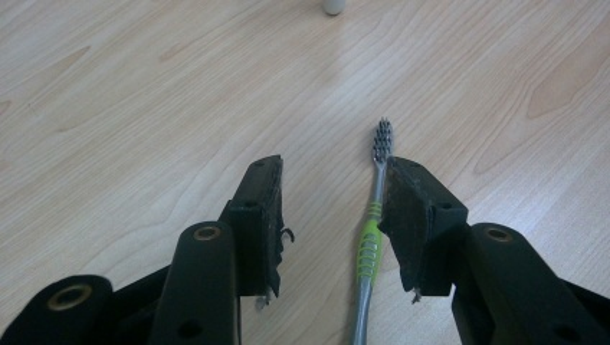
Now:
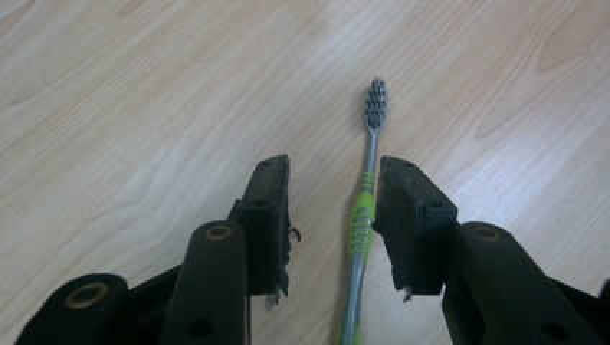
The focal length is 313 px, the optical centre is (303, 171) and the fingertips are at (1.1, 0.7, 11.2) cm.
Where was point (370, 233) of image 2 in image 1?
[377, 258]
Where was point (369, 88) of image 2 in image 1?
[376, 127]
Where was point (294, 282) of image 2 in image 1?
[303, 304]
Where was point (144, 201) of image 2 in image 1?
[168, 222]
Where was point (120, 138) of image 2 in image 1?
[151, 164]
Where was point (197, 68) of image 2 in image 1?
[225, 106]
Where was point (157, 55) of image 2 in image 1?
[190, 93]
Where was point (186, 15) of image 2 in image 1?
[218, 61]
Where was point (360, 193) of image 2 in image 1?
[367, 220]
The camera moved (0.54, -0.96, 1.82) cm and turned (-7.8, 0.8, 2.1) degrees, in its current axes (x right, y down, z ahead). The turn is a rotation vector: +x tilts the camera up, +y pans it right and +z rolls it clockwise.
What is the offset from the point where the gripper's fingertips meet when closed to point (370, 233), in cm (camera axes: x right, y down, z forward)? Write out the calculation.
Same point in image 1: (377, 258)
Lens distortion: small
Without the rotation = (377, 258) rotated by (7.8, -0.8, -2.1) degrees = (373, 211)
Disparity in y = 211 − 233 = -22 px
Pixels from centre = 211 − 171 = 40 px
Depth = (focal length × move down − pixels from centre × move ahead) ÷ disparity = (313 × (-0.96) − 40 × 1.82) ÷ (-22) = (-300.48 − 72.8) ÷ (-22) = -373.28 ÷ (-22) = 17.0 cm
Right of the camera = (x − centre x) × depth ÷ focal length = (370 − 303) × 17.0 ÷ 313 = 3.6 cm
Down from the camera = (y − centre y) × depth ÷ focal length = (233 − 171) × 17.0 ÷ 313 = 3.4 cm
Offset = (right, down, depth) − fingertips = (3.6, 3.4, 17.0) − (1.1, 0.7, 11.2) = (2.5, 2.7, 5.8) cm
If I closed now, would that point be between the fingertips? no
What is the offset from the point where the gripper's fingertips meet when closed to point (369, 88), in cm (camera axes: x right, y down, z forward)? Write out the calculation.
Same point in image 1: (376, 127)
Lens distortion: small
Without the rotation = (376, 127) rotated by (7.8, -0.8, -2.1) degrees = (371, 80)
Disparity in y = 80 − 88 = -8 px, too small to triangulate
Depth ≈ 19.3 cm
Right of the camera = (x − centre x) × depth ÷ focal length = (369 − 303) × 19.3 ÷ 313 = 4.1 cm
Down from the camera = (y − centre y) × depth ÷ focal length = (88 − 171) × 19.3 ÷ 313 = -5.1 cm
Offset = (right, down, depth) − fingertips = (4.1, -5.1, 19.3) − (1.1, 0.7, 11.2) = (3.0, -5.8, 8.1) cm
If I closed now, would that point be between the fingertips? no
